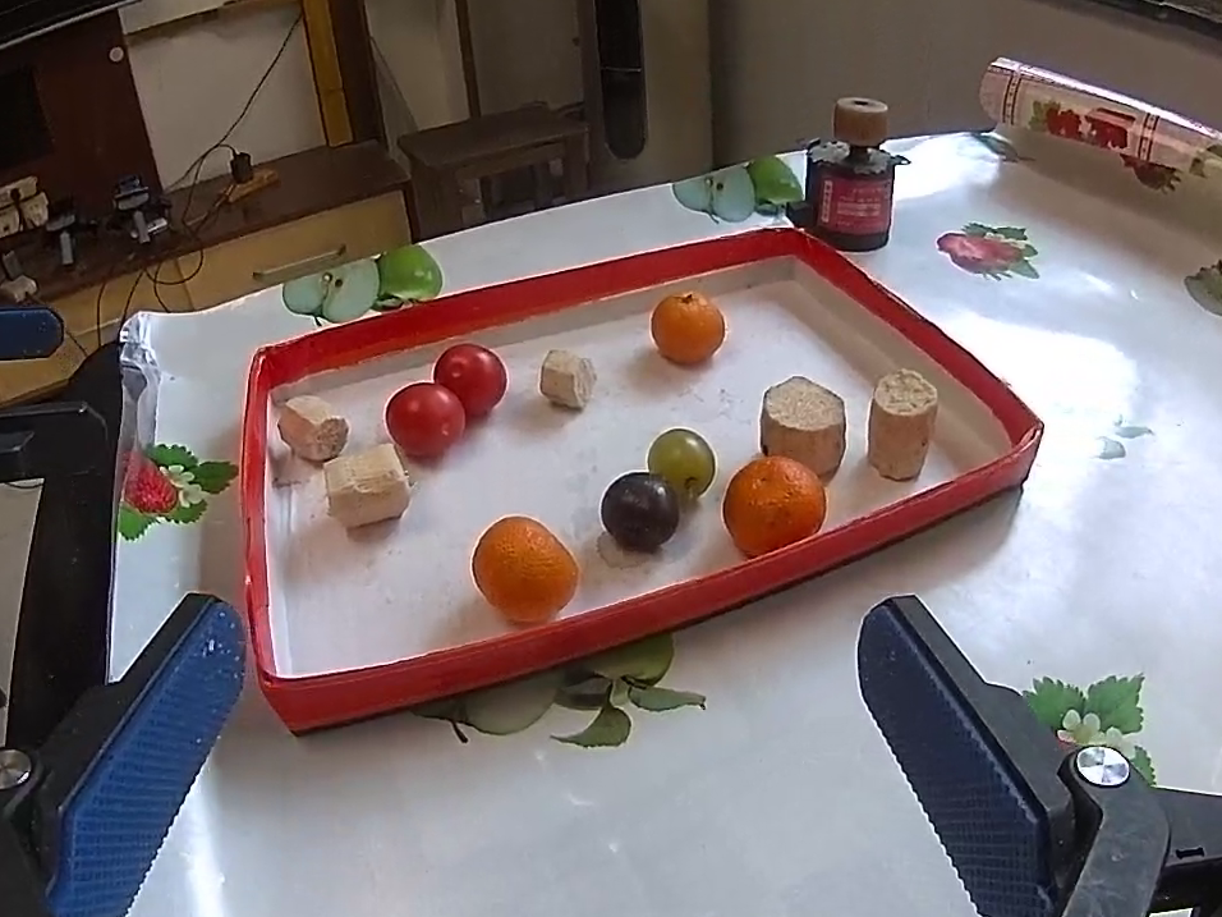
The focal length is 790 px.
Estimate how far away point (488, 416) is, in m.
0.35
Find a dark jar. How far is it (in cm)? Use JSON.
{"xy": [849, 188], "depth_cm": 43.9}
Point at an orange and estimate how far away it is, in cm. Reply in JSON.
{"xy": [523, 569], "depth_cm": 24.1}
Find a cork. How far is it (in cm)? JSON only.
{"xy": [906, 402], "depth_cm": 27.7}
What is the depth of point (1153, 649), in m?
0.20
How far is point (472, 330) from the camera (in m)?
0.39
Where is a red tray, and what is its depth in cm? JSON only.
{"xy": [367, 356], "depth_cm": 38.2}
